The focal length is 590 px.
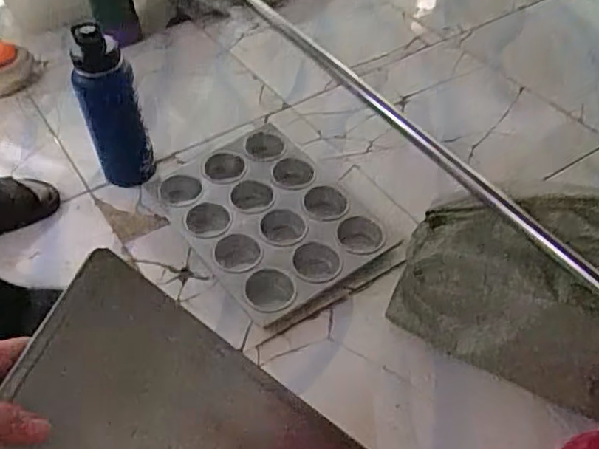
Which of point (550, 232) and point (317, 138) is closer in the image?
point (550, 232)

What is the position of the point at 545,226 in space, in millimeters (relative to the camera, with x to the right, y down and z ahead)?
(305, 2, 743)

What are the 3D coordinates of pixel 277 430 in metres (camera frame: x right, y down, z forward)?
(-0.021, 0.191, 0.544)

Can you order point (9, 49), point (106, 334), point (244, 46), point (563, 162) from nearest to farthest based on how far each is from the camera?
1. point (106, 334)
2. point (563, 162)
3. point (9, 49)
4. point (244, 46)

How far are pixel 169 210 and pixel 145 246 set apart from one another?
73 millimetres

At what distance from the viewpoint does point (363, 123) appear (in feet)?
3.52

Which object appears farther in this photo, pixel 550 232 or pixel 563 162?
pixel 563 162

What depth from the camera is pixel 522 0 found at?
134.8cm

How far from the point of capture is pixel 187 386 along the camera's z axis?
0.48 m

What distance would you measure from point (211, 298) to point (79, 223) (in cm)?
27.2

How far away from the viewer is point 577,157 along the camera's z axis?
1025 millimetres

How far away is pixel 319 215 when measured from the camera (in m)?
0.90

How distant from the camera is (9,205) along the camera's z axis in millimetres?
909

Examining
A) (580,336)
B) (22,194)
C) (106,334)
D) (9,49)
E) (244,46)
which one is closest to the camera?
(106,334)

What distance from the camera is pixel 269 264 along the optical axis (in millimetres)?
846

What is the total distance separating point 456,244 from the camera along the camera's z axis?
76.1 cm

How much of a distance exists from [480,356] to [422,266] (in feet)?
0.43

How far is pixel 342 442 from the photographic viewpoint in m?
0.59

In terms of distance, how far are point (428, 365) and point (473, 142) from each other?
1.516 ft

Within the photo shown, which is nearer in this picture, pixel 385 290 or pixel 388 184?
pixel 385 290

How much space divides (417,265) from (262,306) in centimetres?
21.6

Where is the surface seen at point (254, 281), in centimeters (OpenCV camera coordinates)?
(-6.4, 8.1, 83.3)

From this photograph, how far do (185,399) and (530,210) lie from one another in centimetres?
50.0
